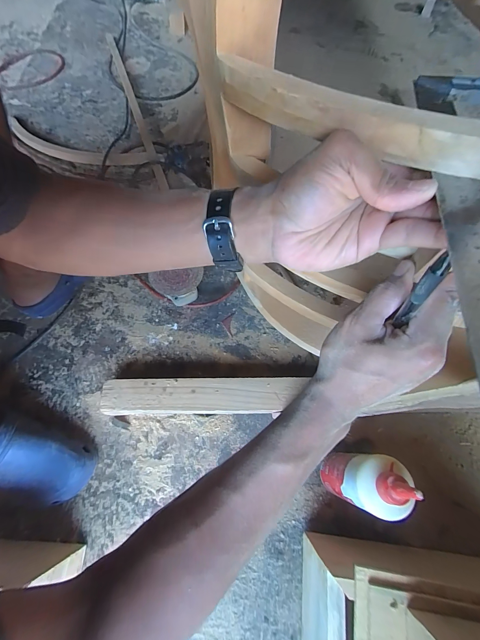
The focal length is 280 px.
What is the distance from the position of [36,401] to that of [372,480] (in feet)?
1.894

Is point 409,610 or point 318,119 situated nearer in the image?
point 318,119

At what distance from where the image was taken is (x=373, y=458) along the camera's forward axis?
1.111 feet

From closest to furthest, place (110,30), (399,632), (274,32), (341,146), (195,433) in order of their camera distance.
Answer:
(341,146), (274,32), (399,632), (195,433), (110,30)

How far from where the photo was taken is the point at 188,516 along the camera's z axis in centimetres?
21.4

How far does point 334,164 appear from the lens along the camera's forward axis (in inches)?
6.54

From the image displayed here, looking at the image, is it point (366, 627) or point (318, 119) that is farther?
point (366, 627)

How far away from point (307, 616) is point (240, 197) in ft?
1.803

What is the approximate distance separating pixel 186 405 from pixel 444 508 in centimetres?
45.1

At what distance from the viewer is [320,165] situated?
0.168 metres

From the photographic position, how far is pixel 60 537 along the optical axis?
0.454 m

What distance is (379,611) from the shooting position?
0.292 meters

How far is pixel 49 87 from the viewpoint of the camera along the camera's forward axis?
898 mm

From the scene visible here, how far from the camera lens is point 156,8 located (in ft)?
3.461

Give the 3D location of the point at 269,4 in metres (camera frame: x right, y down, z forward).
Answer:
(0.019, -0.203, 0.181)

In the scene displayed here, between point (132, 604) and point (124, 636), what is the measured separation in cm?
1.4

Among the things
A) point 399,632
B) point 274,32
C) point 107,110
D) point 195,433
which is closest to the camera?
point 274,32

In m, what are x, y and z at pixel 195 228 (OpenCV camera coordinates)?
(-0.035, -0.072, 0.223)

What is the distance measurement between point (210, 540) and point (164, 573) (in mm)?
35

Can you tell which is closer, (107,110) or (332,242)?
(332,242)

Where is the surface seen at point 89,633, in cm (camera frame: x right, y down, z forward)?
(-9.2, 19.1, 17.3)

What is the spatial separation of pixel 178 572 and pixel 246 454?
0.283 feet

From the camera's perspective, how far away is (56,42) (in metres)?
0.999
